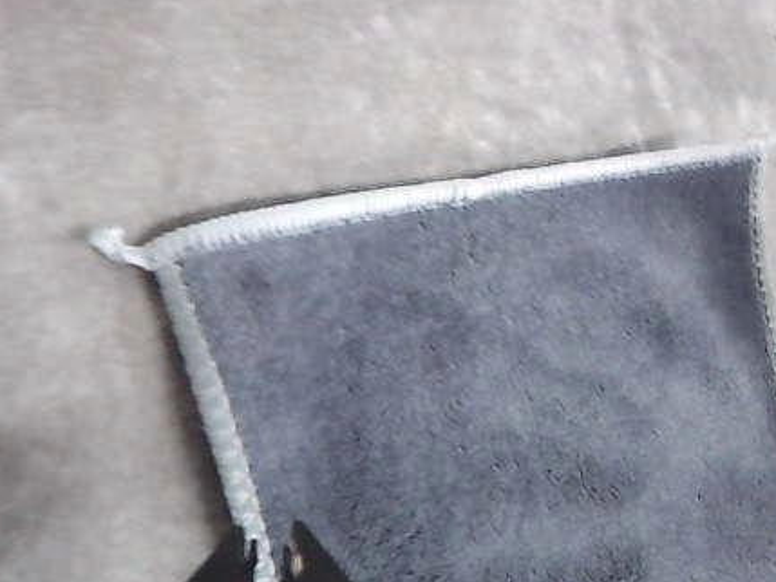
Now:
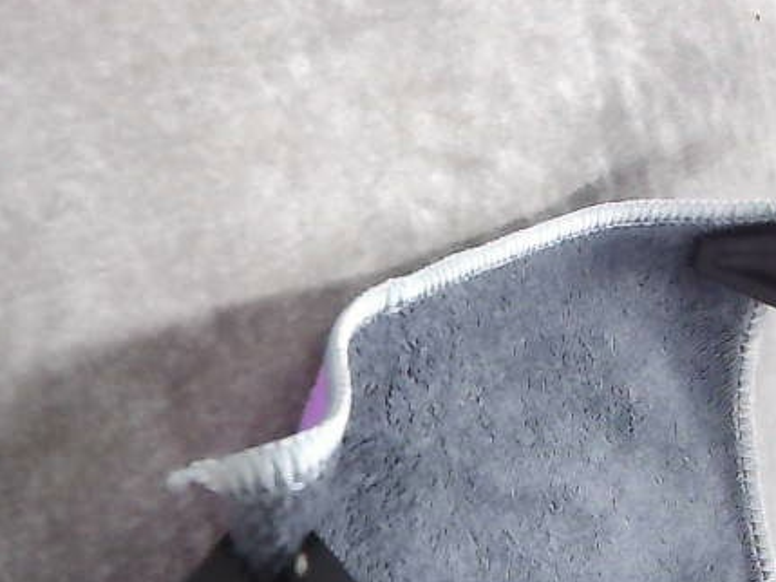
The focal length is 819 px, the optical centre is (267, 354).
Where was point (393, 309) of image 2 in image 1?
[458, 203]
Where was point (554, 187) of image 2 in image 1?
[592, 141]
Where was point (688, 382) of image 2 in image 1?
[725, 316]
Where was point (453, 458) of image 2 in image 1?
[508, 327]
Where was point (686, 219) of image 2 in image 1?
[708, 168]
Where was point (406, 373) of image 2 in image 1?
[467, 253]
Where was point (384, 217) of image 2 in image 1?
[447, 140]
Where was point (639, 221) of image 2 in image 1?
[666, 167]
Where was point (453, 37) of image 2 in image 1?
[501, 19]
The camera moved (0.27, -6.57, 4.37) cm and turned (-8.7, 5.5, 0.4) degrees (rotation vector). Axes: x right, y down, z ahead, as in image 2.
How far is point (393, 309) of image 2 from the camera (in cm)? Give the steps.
Same point in image 1: (458, 203)
Lens distortion: small
Without the rotation = (458, 203) rotated by (8.7, -5.5, -0.4) degrees = (381, 72)
Disparity in y = 72 - 309 = -237 px
Pixels from centre = 72 - 354 = -282 px
Depth = (focal length × move down - pixels from centre × move ahead) / disparity = (819 × (-6.57) - (-282) × 4.37) / (-237) = (-5380.83 - (-1232.34)) / (-237) = -4148.49 / (-237) = 17.5 cm
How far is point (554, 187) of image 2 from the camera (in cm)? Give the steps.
Same point in image 1: (592, 141)
Lens distortion: small
Without the rotation = (592, 141) rotated by (8.7, -5.5, -0.4) degrees = (516, 9)
Disparity in y = 9 - 187 = -178 px
Pixels from centre = 9 - 354 = -345 px
Depth = (focal length × move down - pixels from centre × move ahead) / disparity = (819 × (-6.57) - (-345) × 4.37) / (-178) = (-5380.83 - (-1507.65)) / (-178) = -3873.18 / (-178) = 21.8 cm
